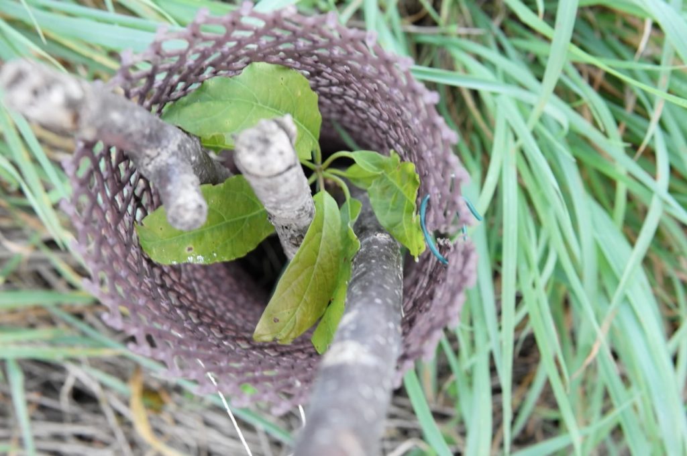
Can you estimate how wide the green leaf @ (249, 106) actually is (cm)?
3.5 cm
Can you estimate how wide the gray tree branch @ (277, 177) actually is (cm)?
1.9 cm
From the camera's point of view, is the green leaf @ (249, 106) or the gray tree branch @ (277, 177) farther away?
the green leaf
